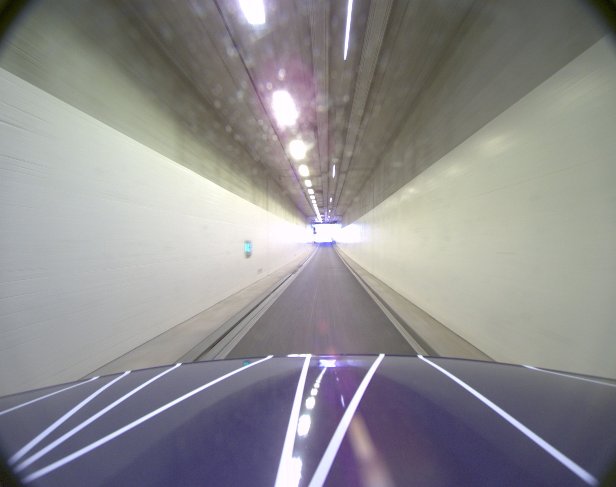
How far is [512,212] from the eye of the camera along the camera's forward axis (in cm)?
240

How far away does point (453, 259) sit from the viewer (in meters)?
3.49

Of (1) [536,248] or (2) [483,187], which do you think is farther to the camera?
(2) [483,187]

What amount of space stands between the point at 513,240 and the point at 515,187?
579 millimetres

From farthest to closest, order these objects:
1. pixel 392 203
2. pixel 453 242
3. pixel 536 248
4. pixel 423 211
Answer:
1. pixel 392 203
2. pixel 423 211
3. pixel 453 242
4. pixel 536 248

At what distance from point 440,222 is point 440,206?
29 cm

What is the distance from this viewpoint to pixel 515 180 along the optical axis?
2350mm

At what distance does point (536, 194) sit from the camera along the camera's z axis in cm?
211

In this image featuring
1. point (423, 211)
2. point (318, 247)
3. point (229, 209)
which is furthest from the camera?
point (318, 247)

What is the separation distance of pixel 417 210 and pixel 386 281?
11.2 feet

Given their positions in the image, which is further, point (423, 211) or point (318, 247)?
point (318, 247)

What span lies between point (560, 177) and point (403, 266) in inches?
161

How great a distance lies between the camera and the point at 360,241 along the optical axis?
13.6m

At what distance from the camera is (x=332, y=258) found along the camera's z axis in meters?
19.6

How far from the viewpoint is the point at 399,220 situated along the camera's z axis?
20.1 ft

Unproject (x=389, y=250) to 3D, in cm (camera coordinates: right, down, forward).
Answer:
(263, 14, 708)

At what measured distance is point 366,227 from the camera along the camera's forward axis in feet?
37.4

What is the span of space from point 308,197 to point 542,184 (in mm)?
14237

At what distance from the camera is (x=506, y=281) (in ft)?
8.07

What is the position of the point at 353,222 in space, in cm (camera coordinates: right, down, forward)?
(351, -188, 1734)

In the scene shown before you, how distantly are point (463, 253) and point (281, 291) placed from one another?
5.76m

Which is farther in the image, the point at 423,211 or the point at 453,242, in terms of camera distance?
the point at 423,211

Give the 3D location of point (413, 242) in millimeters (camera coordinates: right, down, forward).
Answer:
(2461, -74, 5093)
